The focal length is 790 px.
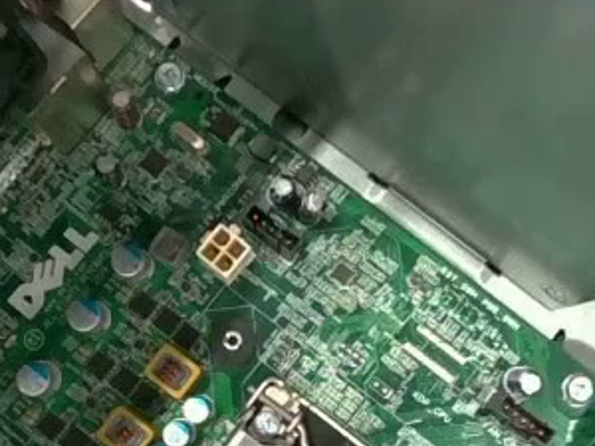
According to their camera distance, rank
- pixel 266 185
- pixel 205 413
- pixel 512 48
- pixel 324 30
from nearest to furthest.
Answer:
pixel 512 48
pixel 324 30
pixel 205 413
pixel 266 185

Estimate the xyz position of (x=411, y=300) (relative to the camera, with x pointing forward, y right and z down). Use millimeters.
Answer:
(200, 29, 20)

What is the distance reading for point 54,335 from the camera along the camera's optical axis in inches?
7.71

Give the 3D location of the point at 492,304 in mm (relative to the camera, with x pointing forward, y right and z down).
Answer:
(200, 51, 21)

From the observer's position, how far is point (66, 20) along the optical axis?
0.184 meters

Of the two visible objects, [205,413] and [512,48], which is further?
[205,413]

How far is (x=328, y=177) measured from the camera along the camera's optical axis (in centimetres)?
20.6

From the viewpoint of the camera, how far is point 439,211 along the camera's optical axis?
0.203 meters

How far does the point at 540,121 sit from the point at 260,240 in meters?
0.089

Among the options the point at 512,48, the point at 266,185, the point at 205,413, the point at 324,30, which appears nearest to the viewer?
the point at 512,48

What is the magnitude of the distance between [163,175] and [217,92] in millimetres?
26

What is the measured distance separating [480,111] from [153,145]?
96 millimetres

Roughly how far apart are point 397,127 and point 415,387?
6.6 cm

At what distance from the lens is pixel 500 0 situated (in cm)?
11.0

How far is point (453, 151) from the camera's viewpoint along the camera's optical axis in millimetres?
166

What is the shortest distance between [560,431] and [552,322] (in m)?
0.030

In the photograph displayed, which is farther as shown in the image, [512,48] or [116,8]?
[116,8]

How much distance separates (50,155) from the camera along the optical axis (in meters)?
0.206

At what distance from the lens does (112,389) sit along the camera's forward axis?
0.193 meters

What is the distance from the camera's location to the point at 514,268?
19.9 cm

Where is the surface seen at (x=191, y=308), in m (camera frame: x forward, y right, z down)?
(0.198, -0.026, 0.022)

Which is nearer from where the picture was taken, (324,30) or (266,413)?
(324,30)

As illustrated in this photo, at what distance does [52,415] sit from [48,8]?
0.314 feet
